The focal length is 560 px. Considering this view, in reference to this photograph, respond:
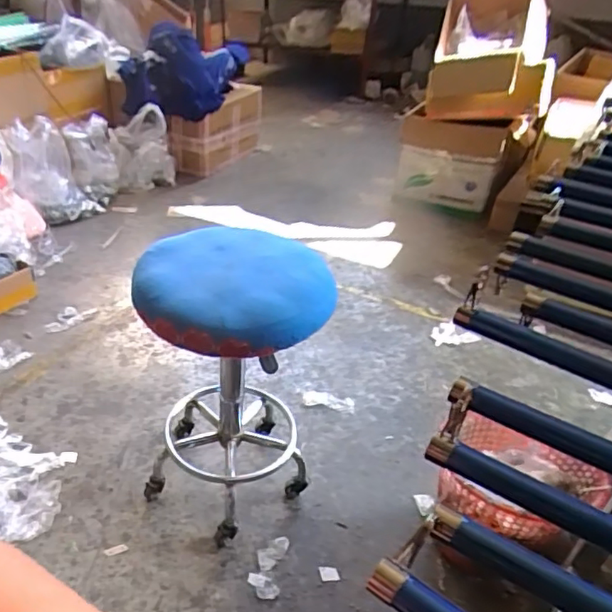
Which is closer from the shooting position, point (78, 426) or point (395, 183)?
point (78, 426)

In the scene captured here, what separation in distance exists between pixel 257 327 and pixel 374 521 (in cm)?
60.3

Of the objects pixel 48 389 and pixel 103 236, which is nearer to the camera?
pixel 48 389

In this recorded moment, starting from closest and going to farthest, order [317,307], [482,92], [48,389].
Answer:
[317,307]
[48,389]
[482,92]

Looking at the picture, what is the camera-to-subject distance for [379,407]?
1534 mm

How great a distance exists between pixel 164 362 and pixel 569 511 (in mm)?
1457

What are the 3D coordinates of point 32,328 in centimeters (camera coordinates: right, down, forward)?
(-86.9, 6.9, 169.2)

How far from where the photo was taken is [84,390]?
1.47 metres

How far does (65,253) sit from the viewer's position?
2079 millimetres

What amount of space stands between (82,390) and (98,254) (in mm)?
781

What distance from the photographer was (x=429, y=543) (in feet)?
3.90

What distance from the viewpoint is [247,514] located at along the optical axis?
1.18 m

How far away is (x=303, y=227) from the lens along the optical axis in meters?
2.44

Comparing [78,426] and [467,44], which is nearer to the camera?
[78,426]

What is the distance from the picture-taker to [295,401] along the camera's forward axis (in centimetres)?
149.6

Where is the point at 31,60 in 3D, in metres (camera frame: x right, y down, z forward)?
(-1.042, -0.919, 2.154)

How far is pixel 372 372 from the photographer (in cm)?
165.8

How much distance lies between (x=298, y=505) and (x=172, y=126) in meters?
1.99

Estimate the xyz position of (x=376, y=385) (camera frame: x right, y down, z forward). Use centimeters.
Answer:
(19.4, 23.0, 160.6)

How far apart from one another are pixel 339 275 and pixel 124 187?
1129 millimetres

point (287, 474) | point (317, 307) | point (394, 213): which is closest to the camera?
point (317, 307)

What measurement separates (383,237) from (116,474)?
1.51 metres

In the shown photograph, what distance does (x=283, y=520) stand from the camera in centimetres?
117.5
